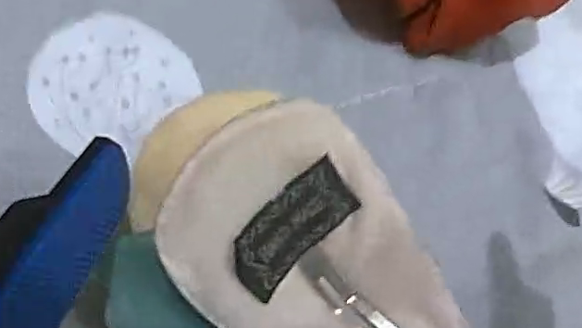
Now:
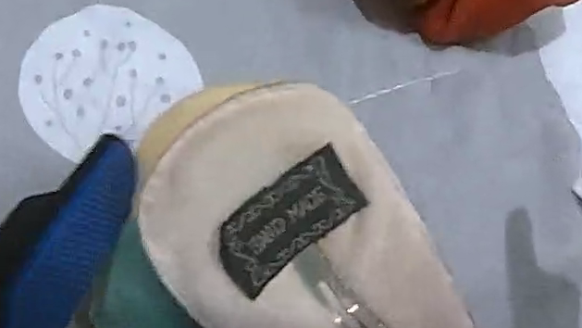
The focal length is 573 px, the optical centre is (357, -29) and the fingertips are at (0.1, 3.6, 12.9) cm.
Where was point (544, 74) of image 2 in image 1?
[518, 83]
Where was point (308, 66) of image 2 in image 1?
[302, 75]
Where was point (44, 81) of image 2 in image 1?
[52, 83]
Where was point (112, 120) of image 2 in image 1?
[117, 122]
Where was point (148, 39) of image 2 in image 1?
[150, 46]
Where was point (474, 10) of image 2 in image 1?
[452, 24]
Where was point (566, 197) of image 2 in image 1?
[540, 199]
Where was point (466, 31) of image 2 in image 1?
[446, 42]
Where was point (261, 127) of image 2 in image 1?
[266, 143]
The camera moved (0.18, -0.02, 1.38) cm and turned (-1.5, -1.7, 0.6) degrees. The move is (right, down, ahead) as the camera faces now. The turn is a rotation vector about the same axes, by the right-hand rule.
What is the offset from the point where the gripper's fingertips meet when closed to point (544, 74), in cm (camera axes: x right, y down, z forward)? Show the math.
Same point in image 1: (518, 83)
Lens distortion: small
Without the rotation = (518, 83) rotated by (1.5, 1.7, -0.6) degrees = (537, 67)
Parallax in x = 537 - 544 = -7 px, too small to triangulate
Depth ≈ 17.9 cm
Right of the camera ≈ 6.2 cm
Down from the camera ≈ 3.4 cm
Offset = (right, down, depth) - fingertips = (6.2, 3.4, 17.9) - (0.1, 3.6, 12.9) = (6.1, -0.2, 5.0) cm
Between the fingers? no
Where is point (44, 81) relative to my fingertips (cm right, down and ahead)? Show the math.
Same point in image 1: (52, 83)
Lens distortion: noticeable, but triangulation still works here
Without the rotation = (52, 83) rotated by (1.5, 1.7, -0.6) degrees = (76, 69)
Parallax in x = 76 - 44 = 32 px
Pixels from centre = 76 - 357 = -281 px
Depth = (focal length * move right - pixels from centre * move ahead) / parallax = (573 * 0.18 - (-281) * 1.38) / 32 = (103.14 - (-387.78)) / 32 = 490.92 / 32 = 15.3 cm
Right of the camera ≈ -9.5 cm
Down from the camera ≈ 3.3 cm
Offset = (right, down, depth) - fingertips = (-9.5, 3.3, 15.3) - (0.1, 3.6, 12.9) = (-9.6, -0.3, 2.4) cm
Between the fingers? no
